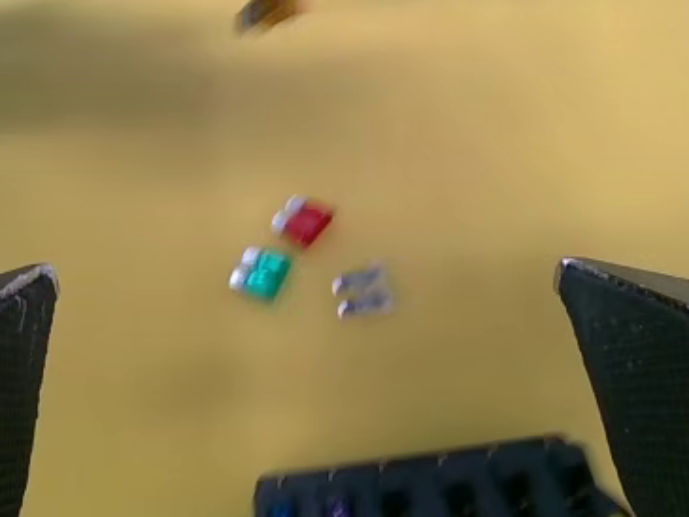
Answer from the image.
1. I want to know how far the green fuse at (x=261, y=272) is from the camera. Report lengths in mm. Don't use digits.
two hundred sixty-two millimetres
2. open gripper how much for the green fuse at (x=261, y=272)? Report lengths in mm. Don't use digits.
seventeen millimetres
